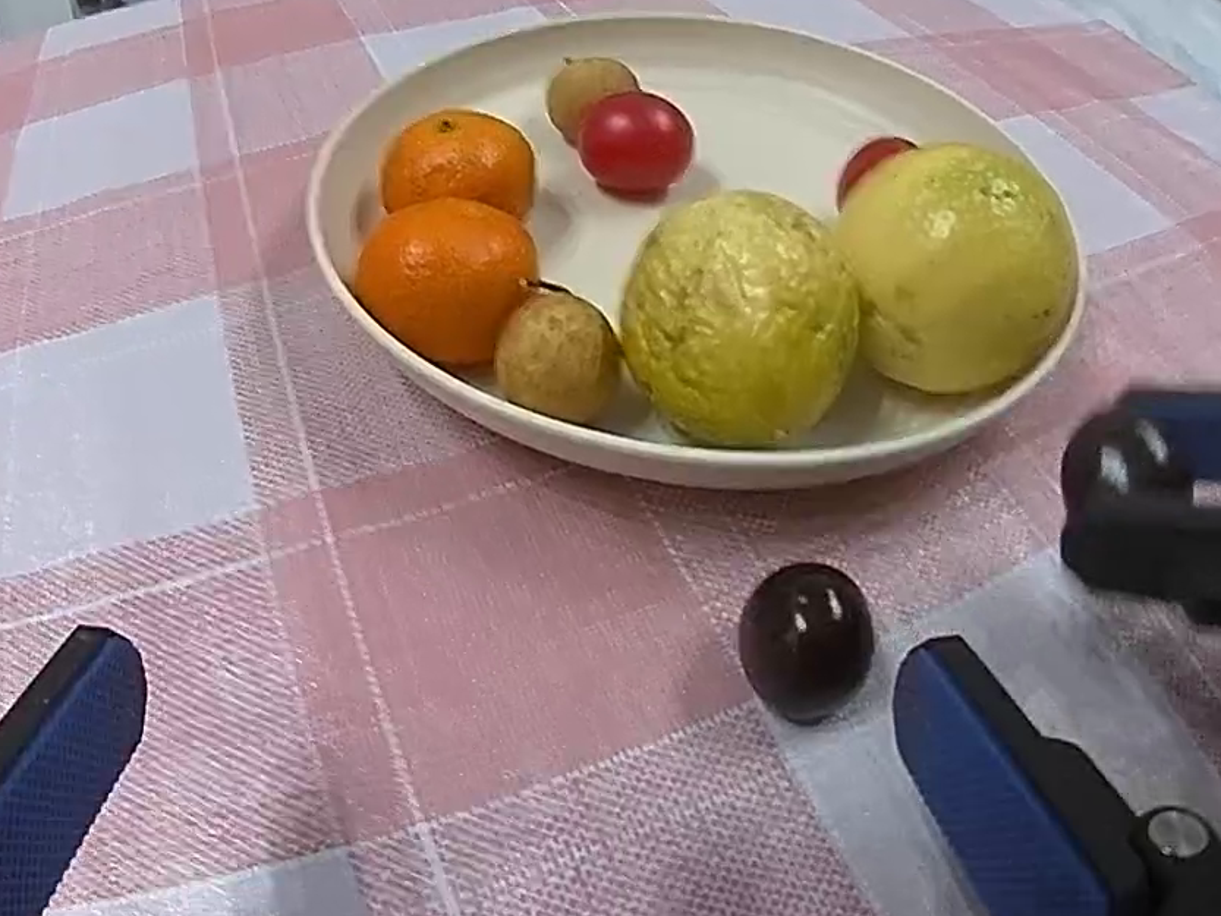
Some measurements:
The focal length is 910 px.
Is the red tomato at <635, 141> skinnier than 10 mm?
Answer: no
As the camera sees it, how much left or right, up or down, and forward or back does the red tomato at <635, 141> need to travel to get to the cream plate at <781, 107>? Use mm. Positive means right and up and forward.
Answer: [55, 26, 47]
